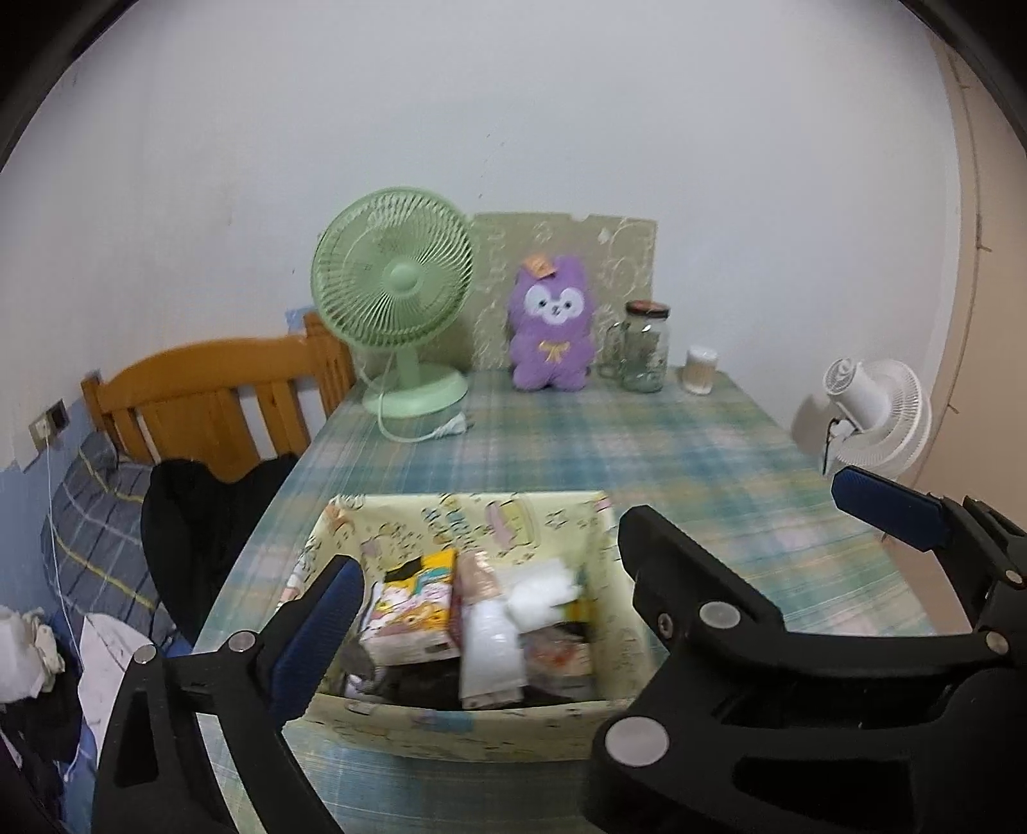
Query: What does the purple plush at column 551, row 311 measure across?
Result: 0.129 m
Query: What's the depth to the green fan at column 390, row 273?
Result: 0.419 m
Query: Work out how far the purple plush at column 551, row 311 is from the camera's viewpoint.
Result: 0.584 m
